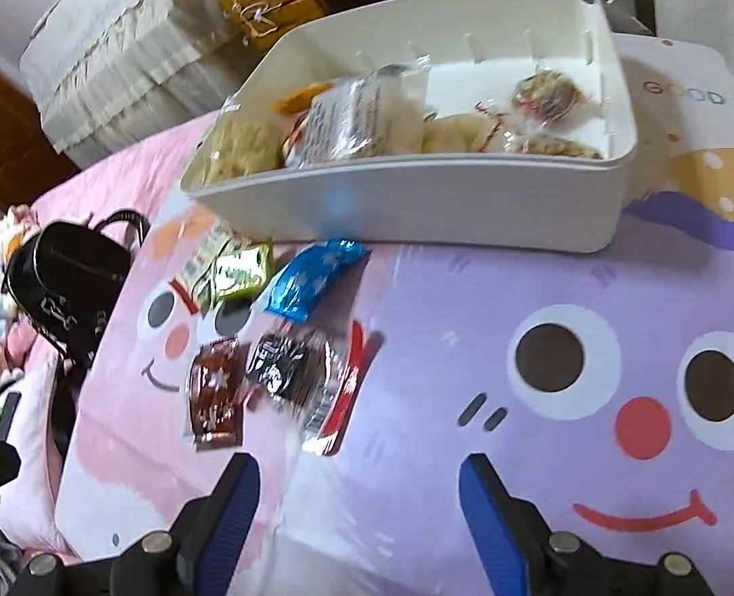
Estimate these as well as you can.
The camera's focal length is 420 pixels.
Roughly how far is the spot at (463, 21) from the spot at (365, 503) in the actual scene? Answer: 0.405 metres.
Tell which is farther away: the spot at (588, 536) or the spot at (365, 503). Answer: The spot at (365, 503).
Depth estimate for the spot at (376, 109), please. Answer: 0.245 metres.
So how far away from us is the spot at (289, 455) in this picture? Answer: 0.249 metres.
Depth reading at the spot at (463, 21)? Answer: 0.321 metres.
